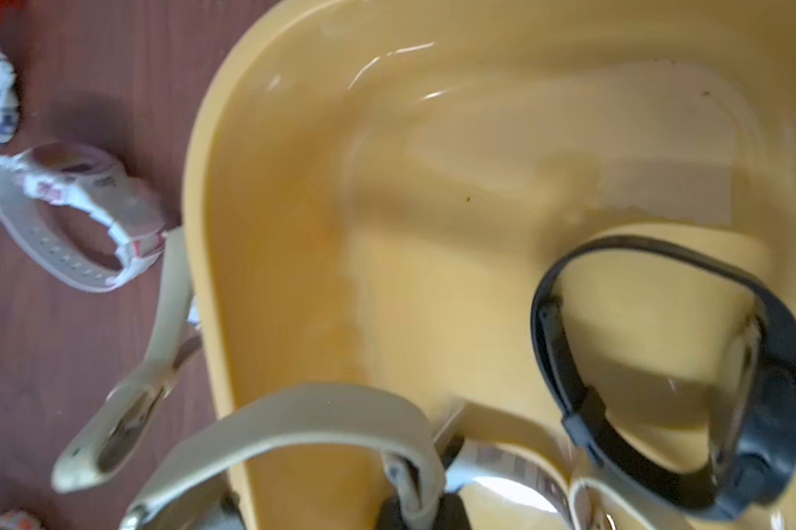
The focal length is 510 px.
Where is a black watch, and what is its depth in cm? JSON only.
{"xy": [747, 471], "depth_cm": 11.9}
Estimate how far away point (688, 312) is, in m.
0.157
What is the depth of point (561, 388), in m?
0.147
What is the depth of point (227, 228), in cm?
13.2
